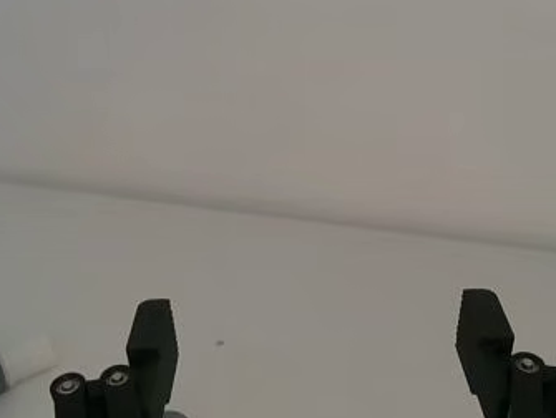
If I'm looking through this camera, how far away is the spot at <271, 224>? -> The range from the camera to the spot at <271, 224> is 48.4cm.
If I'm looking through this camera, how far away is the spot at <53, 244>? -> The range from the camera to the spot at <53, 244> is 45.6cm.
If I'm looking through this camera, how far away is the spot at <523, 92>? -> The range from the camera to the spot at <523, 92> is 41.1cm.
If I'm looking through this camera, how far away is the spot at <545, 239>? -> The range from the camera to the spot at <545, 239> is 46.0cm.
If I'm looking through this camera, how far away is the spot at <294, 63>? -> The range from the camera to the spot at <294, 63> is 43.6cm.
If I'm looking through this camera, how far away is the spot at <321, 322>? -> The range from the camera to the spot at <321, 322> is 39.3cm.
